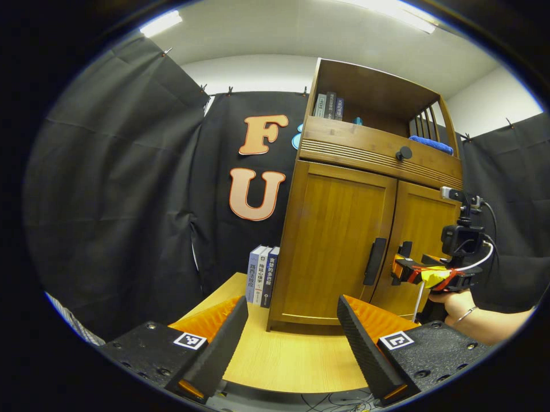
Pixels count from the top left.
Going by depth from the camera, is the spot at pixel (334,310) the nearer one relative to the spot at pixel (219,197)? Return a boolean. true
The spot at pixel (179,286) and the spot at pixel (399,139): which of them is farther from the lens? I think the spot at pixel (179,286).
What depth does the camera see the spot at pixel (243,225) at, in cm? It's about 101.4 centimetres away.
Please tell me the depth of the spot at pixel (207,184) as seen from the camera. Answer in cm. That's 104.0 centimetres.
